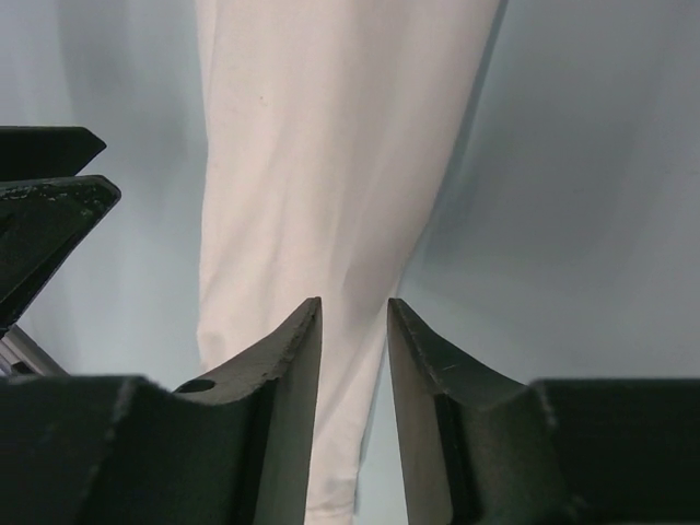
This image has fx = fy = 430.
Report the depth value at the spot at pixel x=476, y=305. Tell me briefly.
14.1 centimeters or so.

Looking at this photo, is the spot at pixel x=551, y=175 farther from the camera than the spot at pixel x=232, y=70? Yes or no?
No.

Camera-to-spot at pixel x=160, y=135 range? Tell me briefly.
Depth: 21.8 centimeters.

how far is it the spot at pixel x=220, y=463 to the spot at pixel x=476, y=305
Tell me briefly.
10.6 centimeters or so.

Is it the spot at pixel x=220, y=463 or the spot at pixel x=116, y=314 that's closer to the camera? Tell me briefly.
Closer: the spot at pixel x=220, y=463

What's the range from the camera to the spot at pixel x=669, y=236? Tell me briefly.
It's roughly 10.6 centimeters from the lens.

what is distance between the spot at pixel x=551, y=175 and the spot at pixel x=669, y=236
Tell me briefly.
Estimated: 3.2 centimeters.

